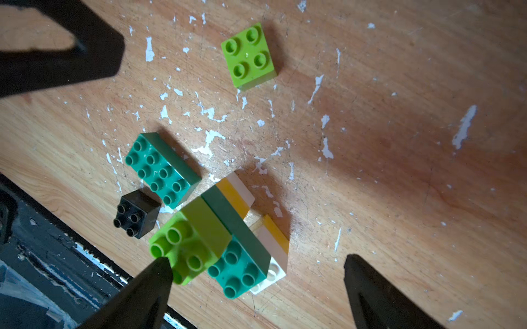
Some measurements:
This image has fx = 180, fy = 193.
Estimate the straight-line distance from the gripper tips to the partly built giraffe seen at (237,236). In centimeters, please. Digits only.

2.5

